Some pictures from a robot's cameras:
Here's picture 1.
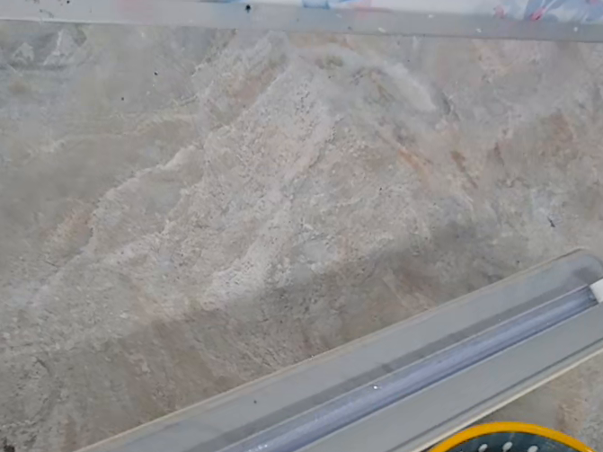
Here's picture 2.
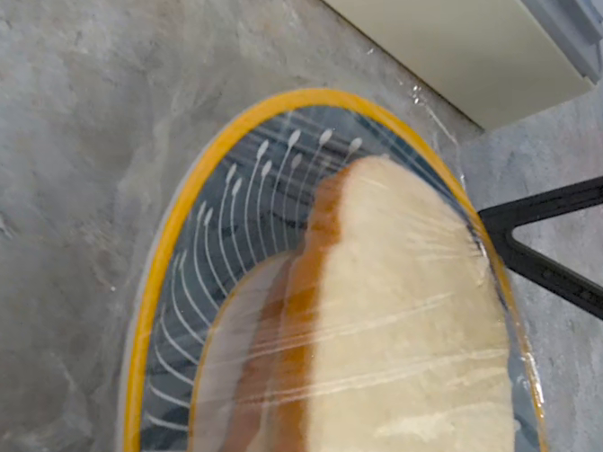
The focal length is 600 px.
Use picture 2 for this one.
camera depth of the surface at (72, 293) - 14.2 centimetres
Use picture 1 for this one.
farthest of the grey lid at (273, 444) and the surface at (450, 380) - the surface at (450, 380)
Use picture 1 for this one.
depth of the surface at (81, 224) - 29.6 centimetres
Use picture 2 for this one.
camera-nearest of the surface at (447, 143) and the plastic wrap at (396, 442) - the plastic wrap at (396, 442)
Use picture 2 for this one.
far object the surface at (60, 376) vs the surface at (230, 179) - the surface at (230, 179)
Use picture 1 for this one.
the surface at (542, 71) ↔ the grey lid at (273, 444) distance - 43.8 centimetres
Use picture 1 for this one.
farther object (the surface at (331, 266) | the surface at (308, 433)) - the surface at (331, 266)
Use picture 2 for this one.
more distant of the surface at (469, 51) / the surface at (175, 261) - the surface at (469, 51)
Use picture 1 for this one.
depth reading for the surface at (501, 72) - 52.6 centimetres
